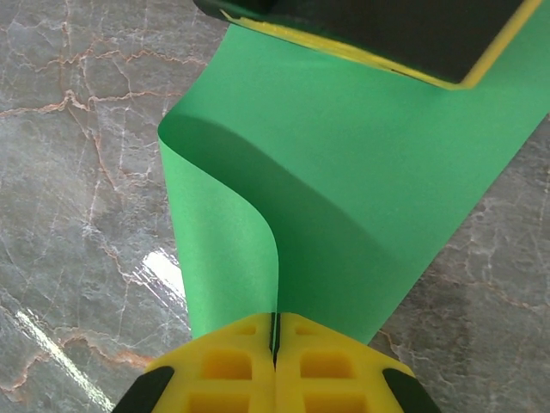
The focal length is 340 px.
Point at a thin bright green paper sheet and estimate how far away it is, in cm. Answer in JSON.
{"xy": [348, 165], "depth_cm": 10.1}
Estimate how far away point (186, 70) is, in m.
0.119
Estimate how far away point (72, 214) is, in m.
0.132
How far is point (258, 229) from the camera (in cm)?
10.6
